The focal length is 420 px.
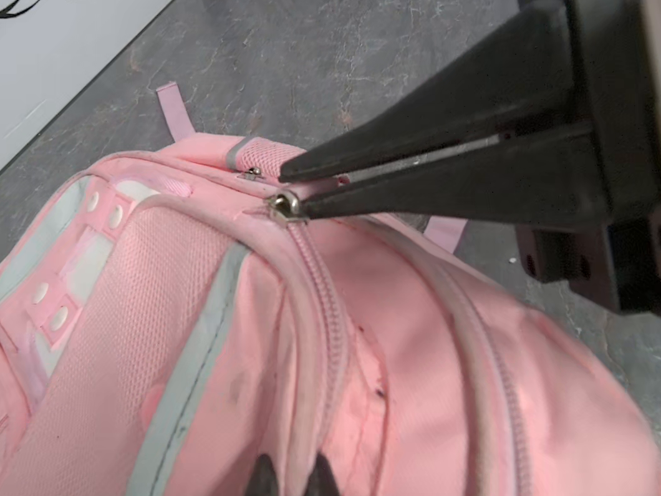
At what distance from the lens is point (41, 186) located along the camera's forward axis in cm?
43.8

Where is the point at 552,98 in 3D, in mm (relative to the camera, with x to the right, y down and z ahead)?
(48, -30, 95)

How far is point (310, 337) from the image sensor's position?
0.320 feet

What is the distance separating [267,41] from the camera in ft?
1.75

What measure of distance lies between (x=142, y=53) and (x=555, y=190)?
61.3 cm

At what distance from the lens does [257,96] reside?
1.559ft

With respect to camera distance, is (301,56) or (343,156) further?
(301,56)

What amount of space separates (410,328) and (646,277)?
61mm

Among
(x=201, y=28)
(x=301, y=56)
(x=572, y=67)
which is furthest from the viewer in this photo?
(x=201, y=28)

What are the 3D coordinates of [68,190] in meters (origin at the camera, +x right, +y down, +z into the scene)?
(-0.169, -0.035, 0.253)

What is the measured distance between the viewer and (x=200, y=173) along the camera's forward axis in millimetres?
174

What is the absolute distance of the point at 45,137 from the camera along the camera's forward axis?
484mm

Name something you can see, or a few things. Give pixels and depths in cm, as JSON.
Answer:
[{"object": "silver zipper slider", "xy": [284, 204], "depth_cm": 12.0}]

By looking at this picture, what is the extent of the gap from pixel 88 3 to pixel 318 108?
384 mm

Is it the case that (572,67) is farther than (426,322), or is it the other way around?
(426,322)

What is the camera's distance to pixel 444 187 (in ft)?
0.35

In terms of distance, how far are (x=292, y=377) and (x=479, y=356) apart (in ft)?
0.15

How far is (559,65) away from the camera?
92mm
